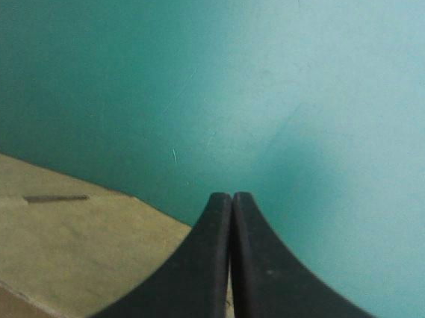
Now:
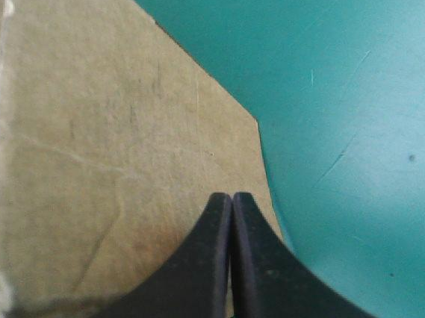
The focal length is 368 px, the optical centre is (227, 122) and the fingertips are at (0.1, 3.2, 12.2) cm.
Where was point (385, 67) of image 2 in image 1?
[229, 144]
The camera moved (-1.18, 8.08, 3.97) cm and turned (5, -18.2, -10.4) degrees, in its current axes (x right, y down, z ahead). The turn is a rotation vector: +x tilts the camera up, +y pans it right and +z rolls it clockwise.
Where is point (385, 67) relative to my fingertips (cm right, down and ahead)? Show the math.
Same point in image 1: (229, 144)
Lens distortion: small
Corrected for the turn = (229, 144) rotated by (-5, 18.2, 10.4) degrees = (343, 190)
Parallax in y = 190 - 67 = 123 px
Pixels from centre = 190 - 122 = 68 px
Depth = (focal length · move down - pixels from centre · move ahead) / parallax = (368 · 8.08 - 68 · 3.97) / 123 = (2973.44 - 269.96) / 123 = 2703.48 / 123 = 22.0 cm
Right of the camera = (x - centre x) · depth / focal length = (385 - 227) · 22.0 / 368 = 9.4 cm
Down from the camera = (y - centre y) · depth / focal length = (67 - 122) · 22.0 / 368 = -3.3 cm
Offset = (right, down, depth) - fingertips = (9.4, -3.3, 22.0) - (0.1, 3.2, 12.2) = (9.3, -6.5, 9.8) cm
Between the fingers? no
